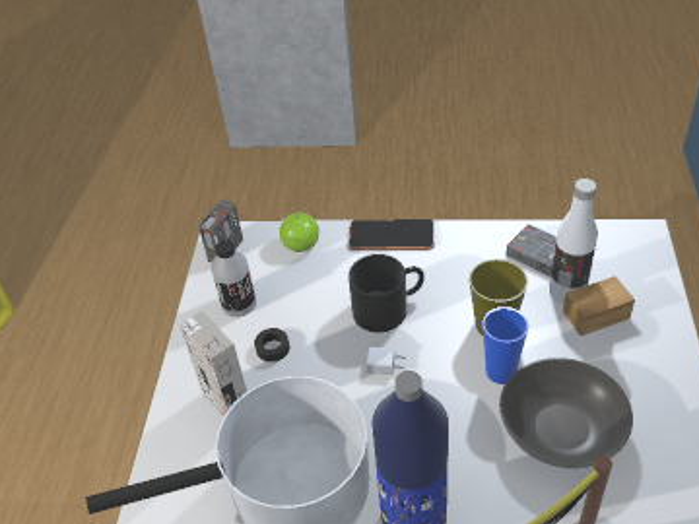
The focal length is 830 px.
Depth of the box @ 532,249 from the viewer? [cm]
142cm
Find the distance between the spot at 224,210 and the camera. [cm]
145cm
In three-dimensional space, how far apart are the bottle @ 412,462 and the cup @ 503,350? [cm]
31cm
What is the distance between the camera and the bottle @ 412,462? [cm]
94cm
